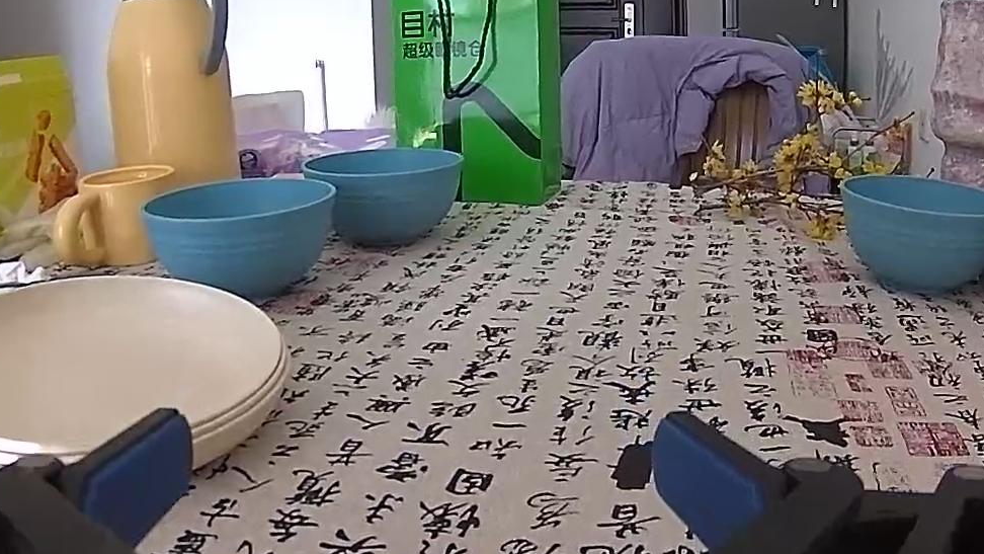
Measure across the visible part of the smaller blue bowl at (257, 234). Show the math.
Real span ≈ 12.8 cm
Opposite edges: (151, 245), (327, 234)
Apparent span = √((327 - 151)² + (245 - 234)²) = 176 px
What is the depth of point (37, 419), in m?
0.363
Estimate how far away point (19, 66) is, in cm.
72.2
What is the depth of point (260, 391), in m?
0.333
